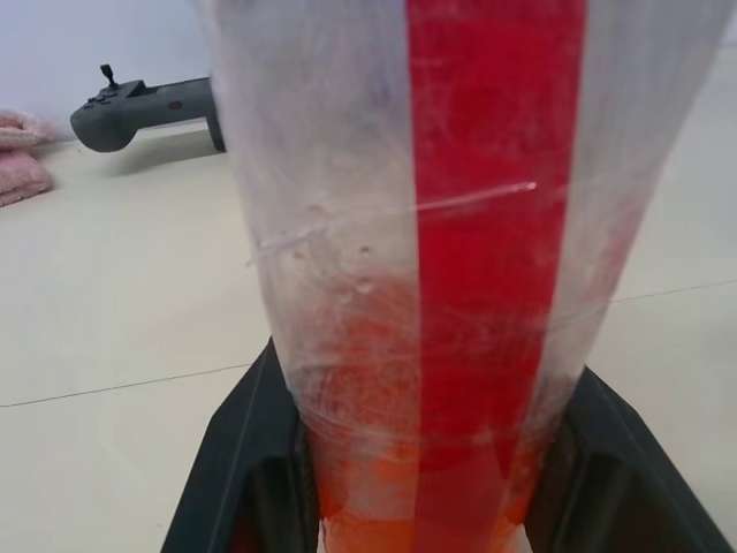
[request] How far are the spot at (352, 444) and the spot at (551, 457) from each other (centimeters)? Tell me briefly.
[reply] Just about 2.8 centimeters.
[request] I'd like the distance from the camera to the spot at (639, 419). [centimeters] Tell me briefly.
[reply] About 6.5 centimeters from the camera.
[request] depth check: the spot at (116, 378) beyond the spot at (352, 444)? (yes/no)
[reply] Yes
